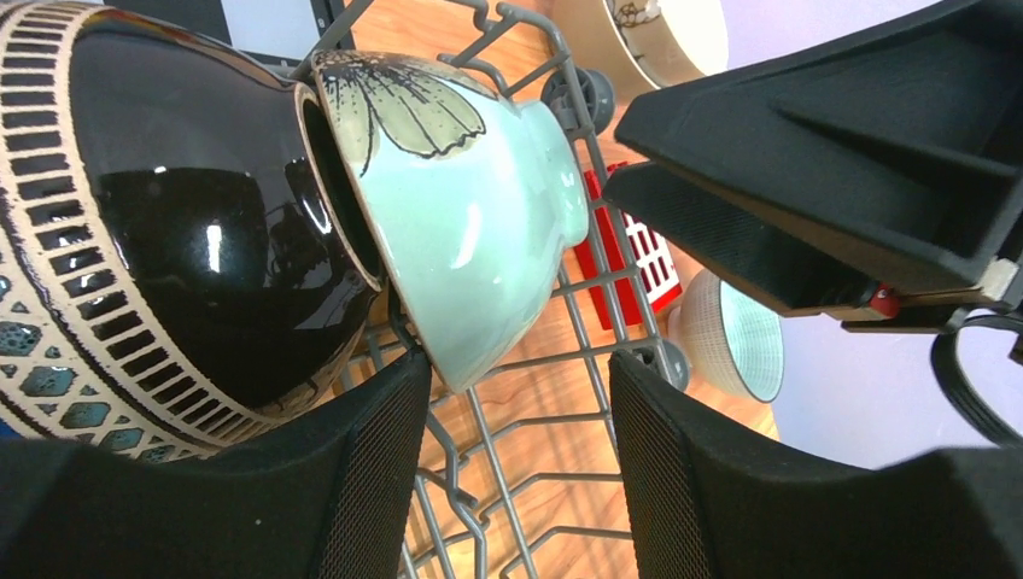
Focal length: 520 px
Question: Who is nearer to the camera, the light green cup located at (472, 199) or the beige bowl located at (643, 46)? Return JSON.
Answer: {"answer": "light green cup"}

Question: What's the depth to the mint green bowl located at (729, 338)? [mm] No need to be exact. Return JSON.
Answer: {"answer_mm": 423}

